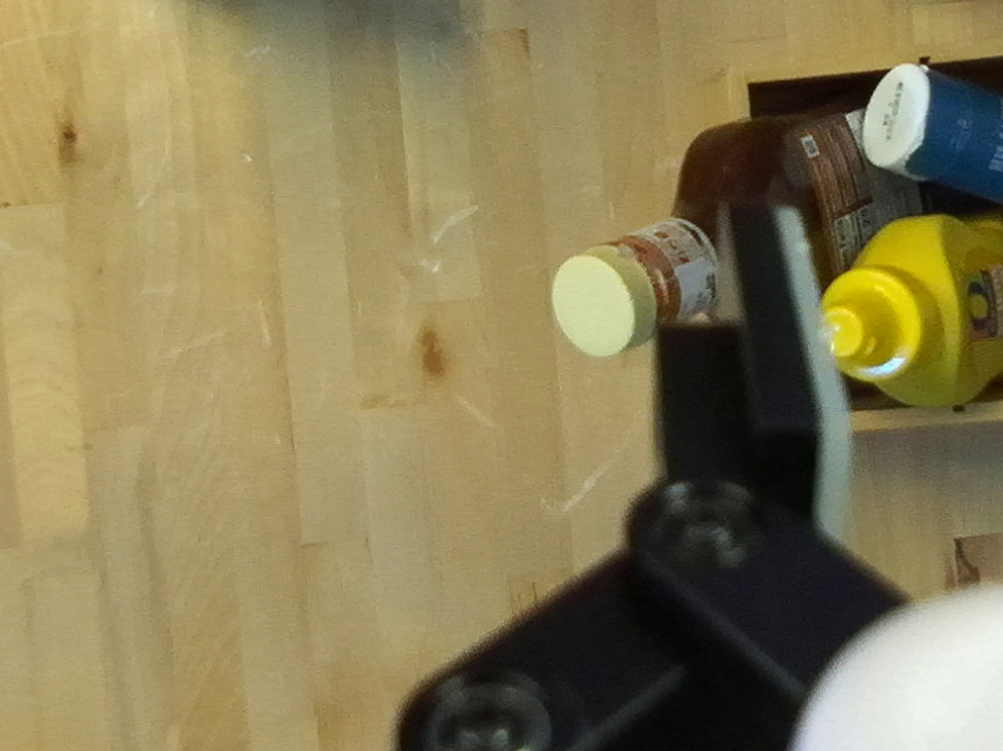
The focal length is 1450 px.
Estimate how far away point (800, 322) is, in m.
0.139
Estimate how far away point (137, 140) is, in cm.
60.6
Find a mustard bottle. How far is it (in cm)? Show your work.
Pixel: (944, 318)
Edges: (921, 215), (968, 402)
Span in pixels = √((968 - 921)² + (402 - 215)²) = 193 px
True span ≈ 7.1 cm
Distance from the camera = focal length · true span / span in pixels = 1450 · 7.1 / 193 = 53.3 cm
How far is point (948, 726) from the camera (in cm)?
8.3
